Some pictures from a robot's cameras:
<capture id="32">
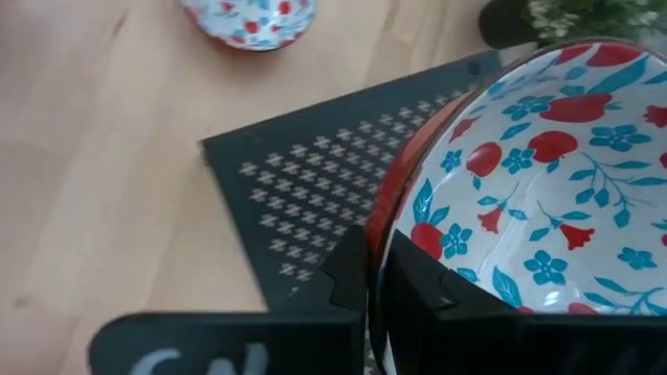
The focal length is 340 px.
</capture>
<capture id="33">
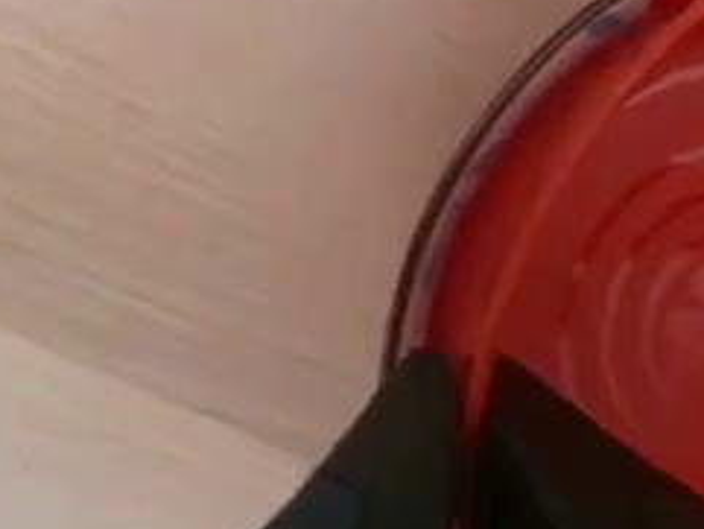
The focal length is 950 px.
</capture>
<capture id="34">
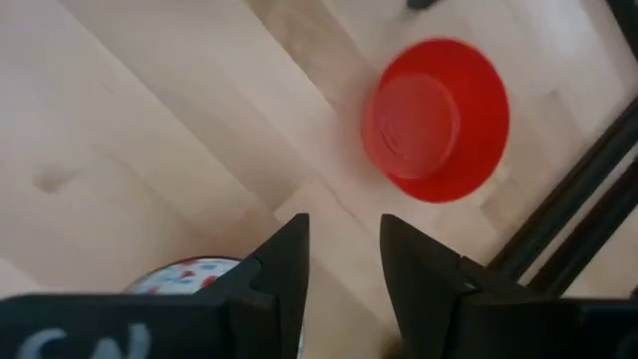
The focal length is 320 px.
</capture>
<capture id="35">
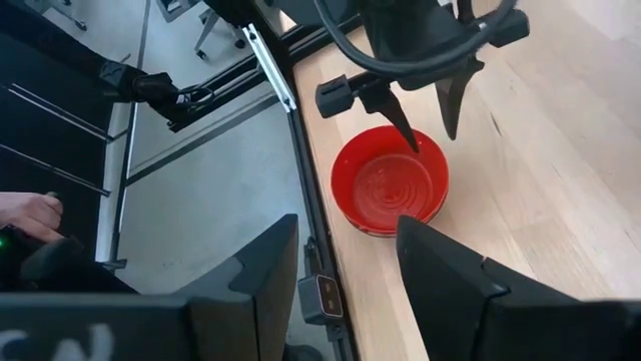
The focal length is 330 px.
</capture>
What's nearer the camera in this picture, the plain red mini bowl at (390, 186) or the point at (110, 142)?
the plain red mini bowl at (390, 186)

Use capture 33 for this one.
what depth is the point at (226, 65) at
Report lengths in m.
0.153 m

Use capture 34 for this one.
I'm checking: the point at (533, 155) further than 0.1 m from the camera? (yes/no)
yes

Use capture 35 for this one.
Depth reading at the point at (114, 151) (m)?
2.722 m

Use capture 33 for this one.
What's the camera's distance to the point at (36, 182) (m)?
0.155 m

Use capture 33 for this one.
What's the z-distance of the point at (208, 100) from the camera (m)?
0.155 m

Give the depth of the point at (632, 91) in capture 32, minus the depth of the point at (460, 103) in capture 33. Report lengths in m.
-0.044 m

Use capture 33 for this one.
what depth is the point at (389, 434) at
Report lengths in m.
0.076 m

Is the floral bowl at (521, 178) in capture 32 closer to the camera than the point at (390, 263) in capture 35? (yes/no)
yes

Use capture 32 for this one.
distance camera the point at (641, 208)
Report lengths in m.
0.132 m

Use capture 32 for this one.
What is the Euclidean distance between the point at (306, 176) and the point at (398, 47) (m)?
0.273 m

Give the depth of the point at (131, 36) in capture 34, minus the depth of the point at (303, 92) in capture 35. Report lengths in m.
-0.360 m

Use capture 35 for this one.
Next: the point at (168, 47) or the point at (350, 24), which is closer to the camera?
the point at (350, 24)

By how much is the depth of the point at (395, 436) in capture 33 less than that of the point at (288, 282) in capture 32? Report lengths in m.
0.130 m

